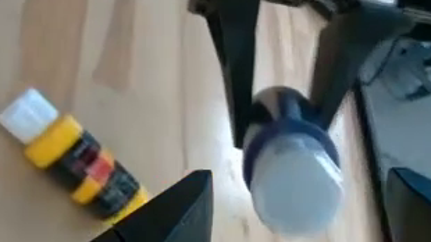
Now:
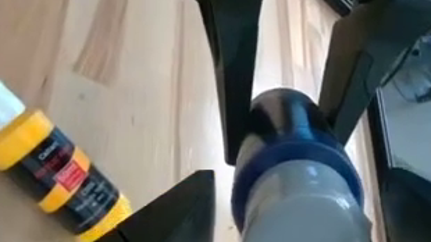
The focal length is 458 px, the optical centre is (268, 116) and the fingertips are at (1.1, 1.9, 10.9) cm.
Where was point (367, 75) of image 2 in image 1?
[346, 73]
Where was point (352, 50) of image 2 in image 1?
[334, 52]
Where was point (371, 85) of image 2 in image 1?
[351, 81]
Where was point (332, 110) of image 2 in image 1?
[319, 103]
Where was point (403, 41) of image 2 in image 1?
[372, 44]
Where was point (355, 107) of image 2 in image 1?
[335, 98]
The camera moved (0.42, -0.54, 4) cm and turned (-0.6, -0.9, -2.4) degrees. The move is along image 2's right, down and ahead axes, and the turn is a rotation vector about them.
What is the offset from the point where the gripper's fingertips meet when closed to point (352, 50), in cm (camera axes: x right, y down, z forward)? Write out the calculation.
Match in image 1: (334, 52)
Lens distortion: small
With the camera's turn undone = (334, 52) rotated by (0.6, 0.9, 2.4) degrees = (344, 50)
Disparity in x = 344 - 352 = -8 px, too small to triangulate
Depth ~ 18.3 cm
Right of the camera = (x - centre x) * depth / focal length = (352 - 268) * 18.3 / 458 = 3.4 cm
Down from the camera = (y - centre y) * depth / focal length = (50 - 116) * 18.3 / 458 = -2.6 cm
From the fingertips = (right, down, depth) - fingertips = (3.4, -2.6, 18.3) - (1.1, 1.9, 10.9) = (2.3, -4.5, 7.4) cm
Between the fingers? no
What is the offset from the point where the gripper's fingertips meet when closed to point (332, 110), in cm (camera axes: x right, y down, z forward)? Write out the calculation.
Match in image 1: (319, 103)
Lens distortion: small
With the camera's turn undone = (319, 103) rotated by (0.6, 0.9, 2.4) degrees = (327, 100)
Disparity in y = 100 - 110 = -10 px
Pixels from centre = 100 - 116 = -16 px
Depth = (focal length * move down - pixels from centre * move ahead) / disparity = (458 * (-0.54) - (-16) * 4) / (-10) = (-247.32 - (-64)) / (-10) = -183.32 / (-10) = 18.3 cm
Right of the camera = (x - centre x) * depth / focal length = (332 - 268) * 18.3 / 458 = 2.6 cm
Down from the camera = (y - centre y) * depth / focal length = (110 - 116) * 18.3 / 458 = -0.2 cm
From the fingertips = (right, down, depth) - fingertips = (2.6, -0.2, 18.3) - (1.1, 1.9, 10.9) = (1.5, -2.1, 7.4) cm
Between the fingers? no
